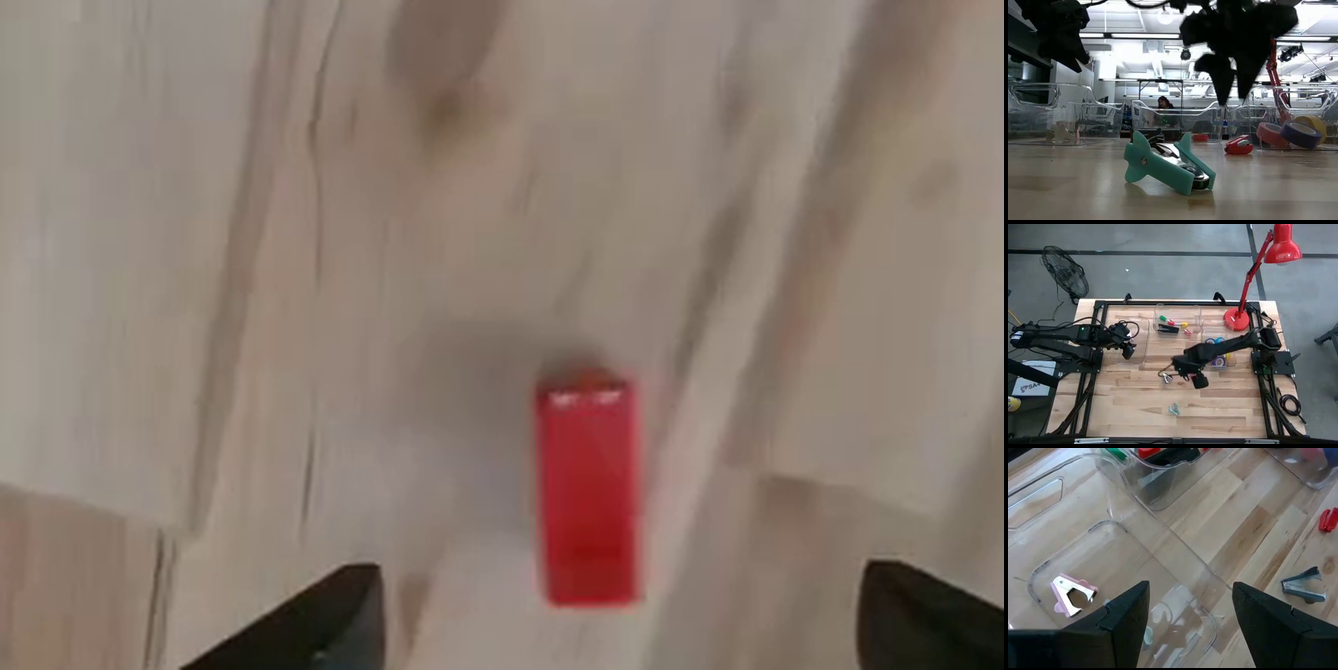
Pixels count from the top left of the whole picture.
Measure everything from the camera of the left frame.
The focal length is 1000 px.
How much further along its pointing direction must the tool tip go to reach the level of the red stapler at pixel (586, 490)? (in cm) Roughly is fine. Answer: 6 centimeters from the fingertips.
